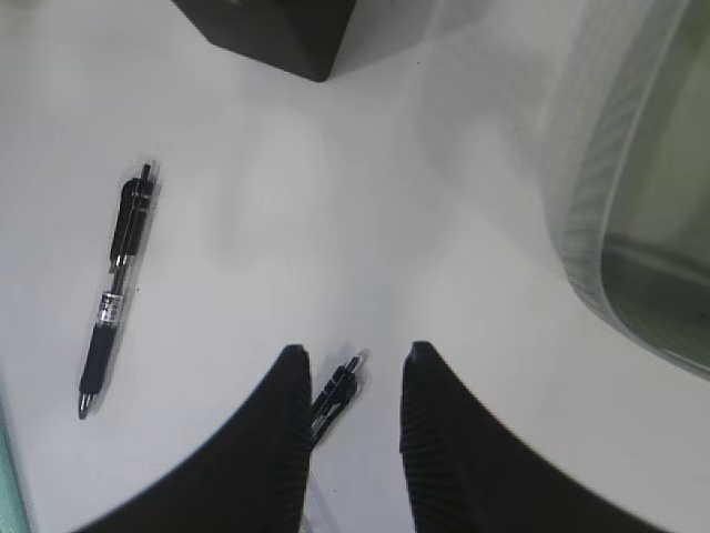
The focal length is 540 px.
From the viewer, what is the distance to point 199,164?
0.311 meters

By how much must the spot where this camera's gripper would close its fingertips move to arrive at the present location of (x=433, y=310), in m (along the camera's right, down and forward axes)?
(0.043, 0.010, 0.177)

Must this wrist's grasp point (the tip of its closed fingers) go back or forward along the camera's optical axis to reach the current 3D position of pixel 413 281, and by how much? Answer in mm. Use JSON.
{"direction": "forward", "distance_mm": 178}

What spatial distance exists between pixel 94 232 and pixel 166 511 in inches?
11.33

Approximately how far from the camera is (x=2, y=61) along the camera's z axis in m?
0.323

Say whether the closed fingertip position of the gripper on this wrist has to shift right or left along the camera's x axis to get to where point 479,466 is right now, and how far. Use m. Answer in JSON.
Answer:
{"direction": "right", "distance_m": 0.017}

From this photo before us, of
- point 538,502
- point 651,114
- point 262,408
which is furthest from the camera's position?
point 651,114

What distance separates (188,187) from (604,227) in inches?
8.61

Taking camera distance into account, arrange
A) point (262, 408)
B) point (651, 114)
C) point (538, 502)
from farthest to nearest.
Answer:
1. point (651, 114)
2. point (262, 408)
3. point (538, 502)

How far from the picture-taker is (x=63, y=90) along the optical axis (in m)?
0.319

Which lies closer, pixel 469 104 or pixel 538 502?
pixel 538 502

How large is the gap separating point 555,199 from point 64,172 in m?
0.277

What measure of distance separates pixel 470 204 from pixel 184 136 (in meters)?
0.166

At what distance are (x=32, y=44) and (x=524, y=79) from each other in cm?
28.2

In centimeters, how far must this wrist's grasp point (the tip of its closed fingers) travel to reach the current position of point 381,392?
18.9

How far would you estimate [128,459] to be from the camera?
12.42 inches

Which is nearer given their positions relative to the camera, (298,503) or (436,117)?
(298,503)

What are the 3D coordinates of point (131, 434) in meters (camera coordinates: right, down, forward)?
(-0.130, 0.109, 0.315)

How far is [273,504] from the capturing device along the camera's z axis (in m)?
0.075

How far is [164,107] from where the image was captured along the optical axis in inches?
12.31

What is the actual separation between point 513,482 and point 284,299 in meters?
0.245

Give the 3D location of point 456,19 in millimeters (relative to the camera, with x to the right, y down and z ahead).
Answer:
(54, -122, 296)

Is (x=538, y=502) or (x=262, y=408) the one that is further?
(x=262, y=408)

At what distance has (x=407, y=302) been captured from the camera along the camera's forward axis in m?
0.300

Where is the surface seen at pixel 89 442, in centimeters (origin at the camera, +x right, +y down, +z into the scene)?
(-15.5, 11.4, 31.8)

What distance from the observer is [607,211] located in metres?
0.203

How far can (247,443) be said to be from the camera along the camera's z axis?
79 millimetres
